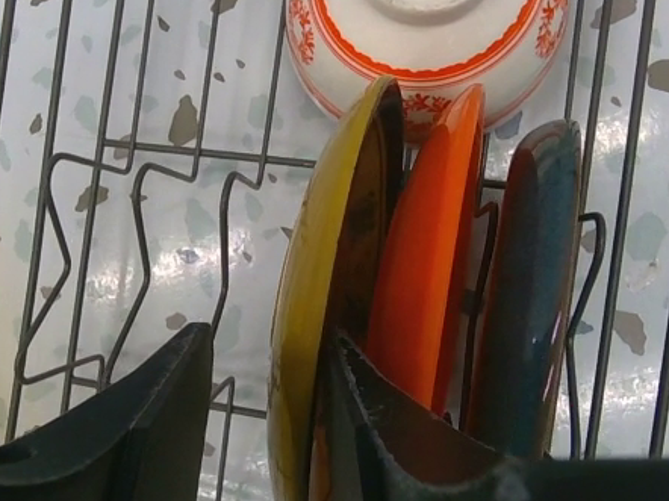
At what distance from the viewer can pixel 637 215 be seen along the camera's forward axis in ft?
0.857

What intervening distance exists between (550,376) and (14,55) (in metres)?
0.287

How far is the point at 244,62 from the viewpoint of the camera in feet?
0.902

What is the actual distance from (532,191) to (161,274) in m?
0.186

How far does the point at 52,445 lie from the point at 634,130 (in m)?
0.258

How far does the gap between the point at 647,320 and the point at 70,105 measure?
0.284m

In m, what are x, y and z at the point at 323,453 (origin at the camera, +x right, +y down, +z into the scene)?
(-0.003, 0.046, 0.135)

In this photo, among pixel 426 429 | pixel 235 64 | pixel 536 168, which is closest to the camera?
pixel 426 429

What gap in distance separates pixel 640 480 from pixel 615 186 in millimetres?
254

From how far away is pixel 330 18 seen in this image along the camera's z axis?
0.206 metres

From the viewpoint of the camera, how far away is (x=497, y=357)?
0.140m

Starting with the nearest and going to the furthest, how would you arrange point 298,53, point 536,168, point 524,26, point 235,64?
point 536,168
point 524,26
point 298,53
point 235,64

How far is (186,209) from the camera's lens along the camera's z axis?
277 mm

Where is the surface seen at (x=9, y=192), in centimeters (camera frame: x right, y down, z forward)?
(-16.3, -2.9, 28.5)

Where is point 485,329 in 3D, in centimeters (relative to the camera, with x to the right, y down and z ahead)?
(3.6, 1.9, 14.5)

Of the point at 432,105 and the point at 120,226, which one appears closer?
the point at 432,105

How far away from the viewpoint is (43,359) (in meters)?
0.283

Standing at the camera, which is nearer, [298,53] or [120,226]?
[298,53]

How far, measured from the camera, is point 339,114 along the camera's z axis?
23.5cm

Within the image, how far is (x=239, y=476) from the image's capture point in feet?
0.901

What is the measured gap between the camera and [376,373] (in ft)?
0.355

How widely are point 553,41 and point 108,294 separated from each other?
0.726ft

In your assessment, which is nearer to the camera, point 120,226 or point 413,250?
point 413,250
